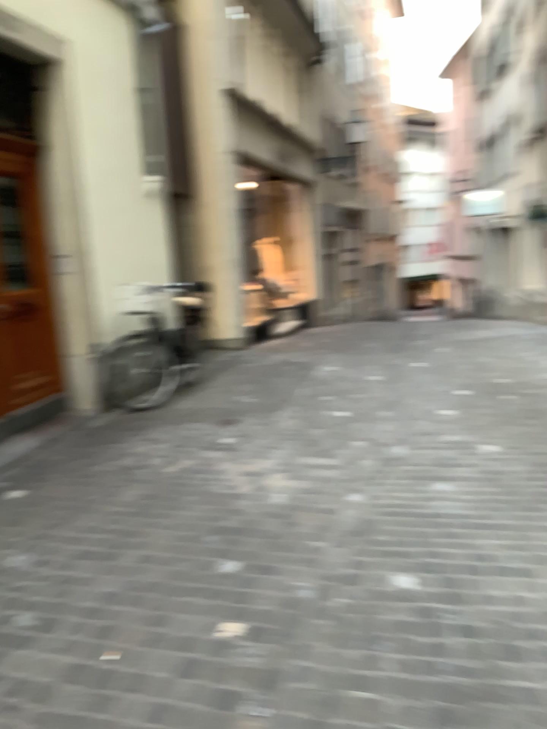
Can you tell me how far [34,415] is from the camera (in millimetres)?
4977

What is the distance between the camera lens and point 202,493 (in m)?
3.56

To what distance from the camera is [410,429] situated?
4559mm

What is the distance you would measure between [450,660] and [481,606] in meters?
0.34

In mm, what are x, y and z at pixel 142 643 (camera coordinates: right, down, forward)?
(-479, 1020, 2229)

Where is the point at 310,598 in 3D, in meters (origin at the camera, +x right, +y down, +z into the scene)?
(0.14, 0.95, 2.47)

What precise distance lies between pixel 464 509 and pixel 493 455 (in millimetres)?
878

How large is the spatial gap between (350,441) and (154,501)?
5.09 ft

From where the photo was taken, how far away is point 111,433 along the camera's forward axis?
4770mm

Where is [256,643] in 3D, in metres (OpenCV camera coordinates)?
(-0.07, 1.01, 2.21)

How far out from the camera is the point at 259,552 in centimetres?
284

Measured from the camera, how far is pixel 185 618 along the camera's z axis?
2.37m

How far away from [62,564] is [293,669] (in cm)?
126

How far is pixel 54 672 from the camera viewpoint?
2.09m

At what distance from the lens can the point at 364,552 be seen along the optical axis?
9.20 ft

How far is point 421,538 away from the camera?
9.49ft

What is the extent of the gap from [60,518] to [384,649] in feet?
6.25
